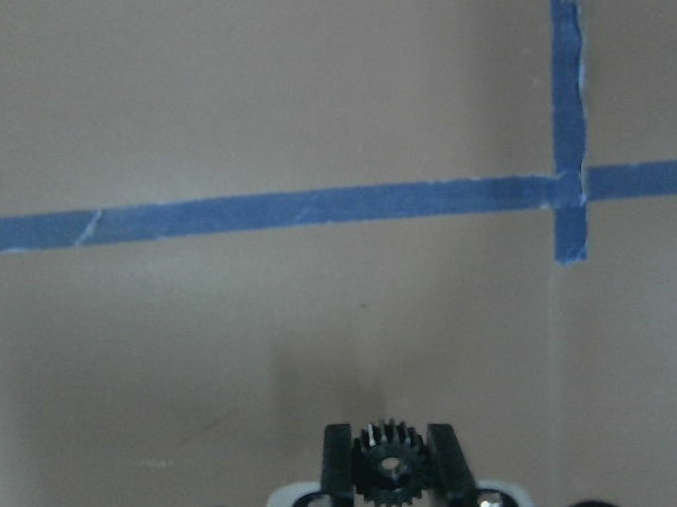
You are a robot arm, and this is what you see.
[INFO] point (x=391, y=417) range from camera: 17 cm
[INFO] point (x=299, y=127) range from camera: 15 cm
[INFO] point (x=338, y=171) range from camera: 16 cm
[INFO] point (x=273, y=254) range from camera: 16 cm
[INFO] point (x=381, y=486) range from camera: 12 cm
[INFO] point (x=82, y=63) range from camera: 15 cm
